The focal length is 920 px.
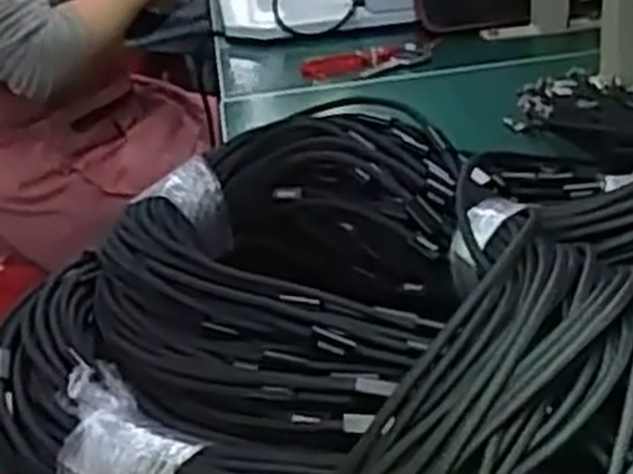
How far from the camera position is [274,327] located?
37.5 cm

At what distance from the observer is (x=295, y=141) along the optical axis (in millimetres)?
456

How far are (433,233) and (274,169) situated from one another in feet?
0.358

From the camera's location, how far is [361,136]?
44.1 centimetres

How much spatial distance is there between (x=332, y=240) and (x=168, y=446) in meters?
0.138

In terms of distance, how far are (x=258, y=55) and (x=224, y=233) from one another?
540 mm

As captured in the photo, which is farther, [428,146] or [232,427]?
[428,146]

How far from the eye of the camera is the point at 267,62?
3.225 ft

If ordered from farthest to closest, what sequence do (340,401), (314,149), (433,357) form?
1. (314,149)
2. (340,401)
3. (433,357)

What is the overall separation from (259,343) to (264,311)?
0.013 m

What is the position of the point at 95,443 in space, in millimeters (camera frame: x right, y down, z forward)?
(-88, 82, 374)

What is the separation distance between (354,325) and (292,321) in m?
0.026

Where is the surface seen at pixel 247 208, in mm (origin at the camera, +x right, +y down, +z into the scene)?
(-35, -14, 474)

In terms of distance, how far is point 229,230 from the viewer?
477 millimetres

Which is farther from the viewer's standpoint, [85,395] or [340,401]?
[85,395]

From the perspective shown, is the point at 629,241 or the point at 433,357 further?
the point at 629,241

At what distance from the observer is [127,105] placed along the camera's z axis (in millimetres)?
1287

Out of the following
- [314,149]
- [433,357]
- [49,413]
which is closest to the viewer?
[433,357]

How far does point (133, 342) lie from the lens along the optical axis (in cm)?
40.4

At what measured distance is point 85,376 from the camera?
0.400 metres

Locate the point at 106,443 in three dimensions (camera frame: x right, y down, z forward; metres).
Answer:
(-0.083, 0.082, 0.373)

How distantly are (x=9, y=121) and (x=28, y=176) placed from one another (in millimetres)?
68

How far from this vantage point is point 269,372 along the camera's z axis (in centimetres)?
36.5
